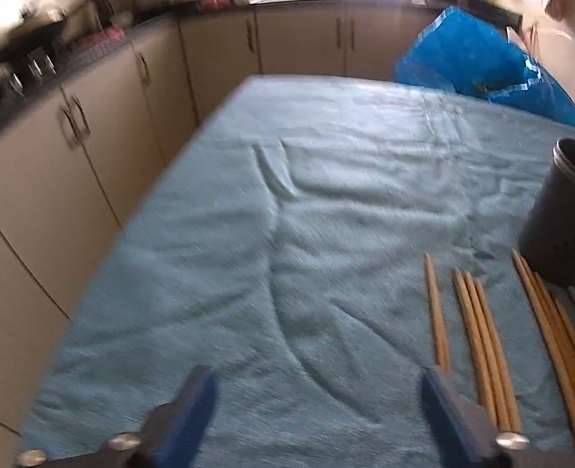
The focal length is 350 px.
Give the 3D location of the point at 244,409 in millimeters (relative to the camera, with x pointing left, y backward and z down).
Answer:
(26, -179, 99)

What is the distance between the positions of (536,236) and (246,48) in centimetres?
145.0

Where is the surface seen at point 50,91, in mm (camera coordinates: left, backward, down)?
(657, -739, -414)

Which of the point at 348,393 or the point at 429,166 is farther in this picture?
the point at 429,166

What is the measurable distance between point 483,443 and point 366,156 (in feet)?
1.076

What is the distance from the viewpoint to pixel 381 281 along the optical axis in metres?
0.240

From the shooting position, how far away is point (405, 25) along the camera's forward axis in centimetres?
116.1

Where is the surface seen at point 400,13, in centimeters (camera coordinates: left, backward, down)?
(-41.7, -113.3, -89.4)

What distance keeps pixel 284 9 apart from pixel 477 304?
1407 mm

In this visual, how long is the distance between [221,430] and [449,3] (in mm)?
1883

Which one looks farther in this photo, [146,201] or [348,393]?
[146,201]

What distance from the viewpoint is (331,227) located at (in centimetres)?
28.2

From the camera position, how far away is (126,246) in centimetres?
28.3

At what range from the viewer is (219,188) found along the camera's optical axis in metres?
0.333

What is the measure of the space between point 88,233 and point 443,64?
109.2cm

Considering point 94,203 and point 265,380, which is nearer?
point 265,380

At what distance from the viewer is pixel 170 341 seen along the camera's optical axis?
214 mm

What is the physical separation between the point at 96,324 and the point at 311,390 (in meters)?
0.164

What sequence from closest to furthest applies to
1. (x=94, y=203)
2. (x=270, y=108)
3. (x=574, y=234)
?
(x=574, y=234) < (x=270, y=108) < (x=94, y=203)

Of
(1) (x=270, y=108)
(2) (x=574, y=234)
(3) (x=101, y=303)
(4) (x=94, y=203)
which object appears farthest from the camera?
(4) (x=94, y=203)

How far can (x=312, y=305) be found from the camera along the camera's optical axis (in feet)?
0.752

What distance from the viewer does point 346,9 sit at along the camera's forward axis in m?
1.173

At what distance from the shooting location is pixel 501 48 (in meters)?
0.621
